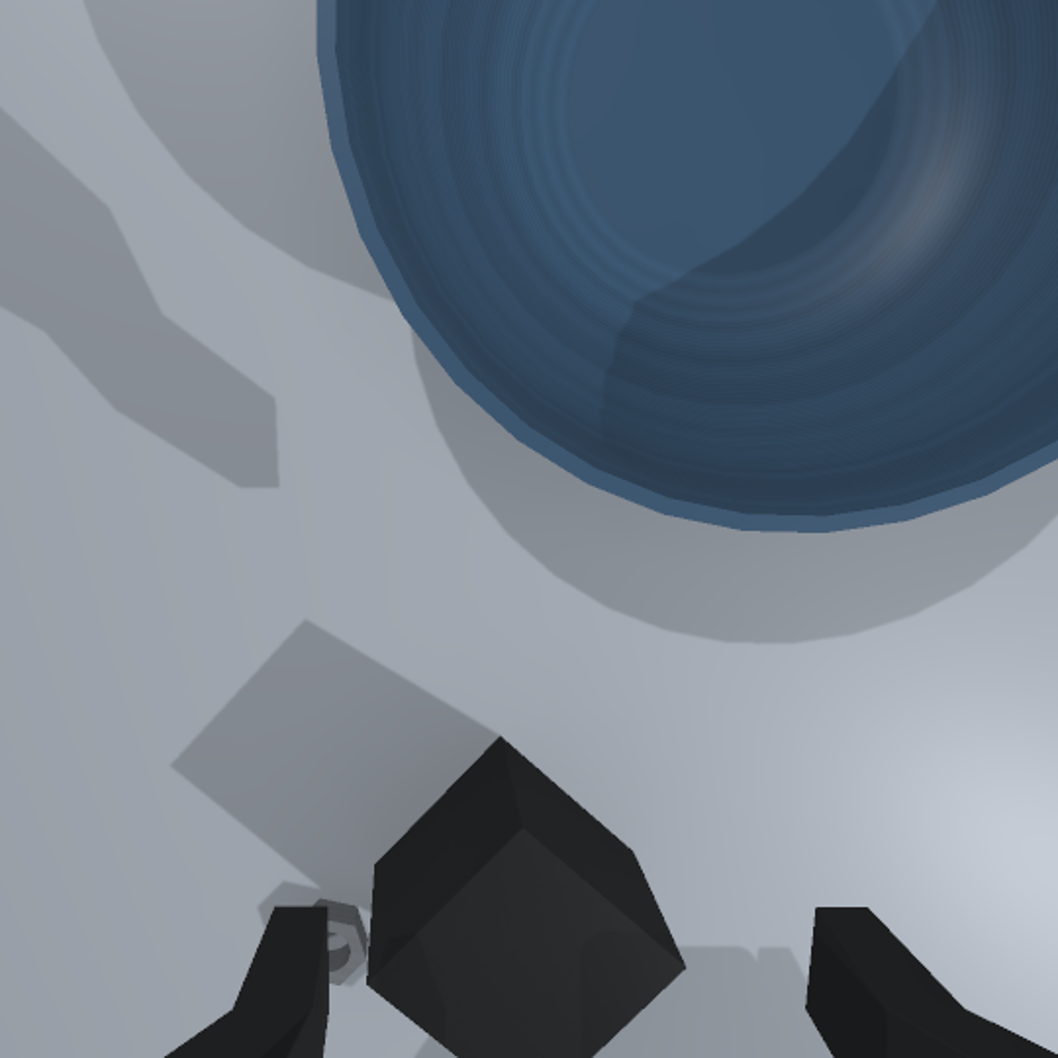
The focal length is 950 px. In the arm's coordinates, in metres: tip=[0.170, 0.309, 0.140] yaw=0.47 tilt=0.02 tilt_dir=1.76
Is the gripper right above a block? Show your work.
Block: at (516, 919)
Where the gripper would land: (505, 718)
Offset right in the picture ≈ -0.002 m
Offset up in the picture ≈ -0.024 m
Picture right, in the arm's axes = (cos(yaw), sin(yaw)) = (cos(0.47), sin(0.47)) = (0.892, 0.453)
Picture up, in the arm's axes = (-sin(yaw), cos(yaw)) = (-0.453, 0.892)
Move = offset right · picture right + offset up · picture up = -0.002 · (0.892, 0.453) + (-0.024) · (-0.453, 0.892) = (0.009, -0.022) m
Target = tip + move = (0.170, 0.309) + (0.009, -0.022) = (0.179, 0.287) m
Length of the move = √(0.009² + (-0.022)²) = 0.024 m
Lined up (within 0.02 m)? 0.024 ≥ 0.02, so no
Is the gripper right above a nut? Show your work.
Nut: at (353, 937)
Where the gripper would land: (505, 718)
Offset right in the picture ≈ -0.035 m
Offset up in the picture ≈ -0.052 m
Picture right, in the arm's axes = (cos(yaw), sin(yaw)) = (cos(0.47), sin(0.47)) = (0.892, 0.453)
Picture up, in the arm's axes = (-sin(yaw), cos(yaw)) = (-0.453, 0.892)
Move = offset right · picture right + offset up · picture up = -0.035 · (0.892, 0.453) + (-0.052) · (-0.453, 0.892) = (-0.008, -0.062) m
Target = tip + move = (0.170, 0.309) + (-0.008, -0.062) = (0.162, 0.247) m
Length of the move = √((-0.008)² + (-0.062)²) = 0.063 m
Lined up (within 0.02 m)? 0.063 ≥ 0.02, so no
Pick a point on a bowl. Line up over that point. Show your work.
Bowl: at (755, 236)
Where the gripper would land: (505, 718)
Offset right in the picture ≈ 0.051 m
Offset up in the picture ≈ 0.109 m
Picture right, in the arm's axes = (cos(yaw), sin(yaw)) = (cos(0.47), sin(0.47)) = (0.892, 0.453)
Picture up, in the arm's axes = (-sin(yaw), cos(yaw)) = (-0.453, 0.892)
Move = offset right · picture right + offset up · picture up = 0.051 · (0.892, 0.453) + 0.109 · (-0.453, 0.892) = (-0.004, 0.120) m
Target = tip + move = (0.170, 0.309) + (-0.004, 0.120) = (0.166, 0.429) m
Length of the move = √((-0.004)² + 0.120²) = 0.120 m
Already lined up (within 0.02 m)? 0.120 ≥ 0.02, so no
